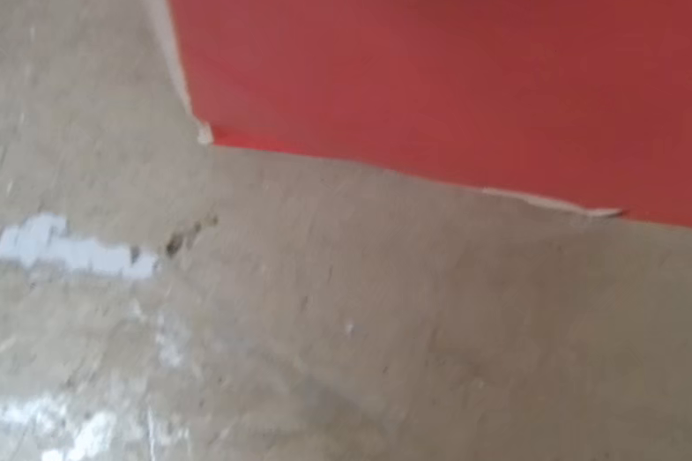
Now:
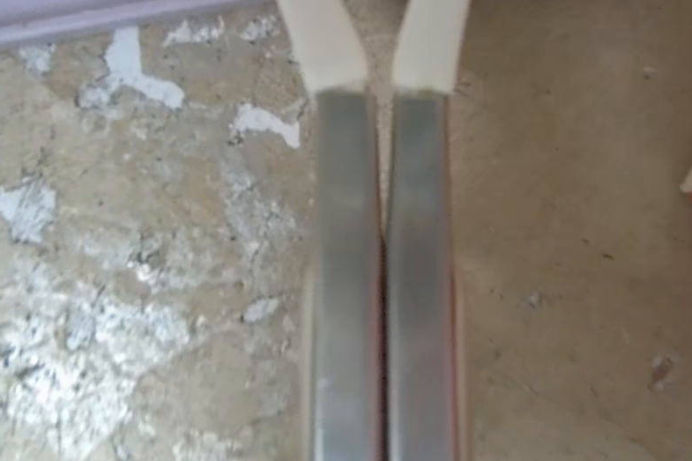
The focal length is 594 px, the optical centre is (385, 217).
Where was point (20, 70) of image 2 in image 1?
out of view
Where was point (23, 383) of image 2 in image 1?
out of view
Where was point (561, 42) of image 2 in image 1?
out of view
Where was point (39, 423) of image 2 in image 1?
out of view
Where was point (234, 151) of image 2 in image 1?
out of view
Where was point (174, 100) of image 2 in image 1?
out of view
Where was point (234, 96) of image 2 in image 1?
out of view
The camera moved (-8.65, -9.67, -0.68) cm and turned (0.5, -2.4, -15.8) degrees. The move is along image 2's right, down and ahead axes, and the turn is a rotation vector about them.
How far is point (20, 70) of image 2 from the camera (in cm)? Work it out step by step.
In image 1: out of view, so can't triangulate
Depth ≈ 12.8 cm
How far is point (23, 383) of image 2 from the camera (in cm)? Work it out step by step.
In image 1: out of view, so can't triangulate
Depth ≈ 13.0 cm
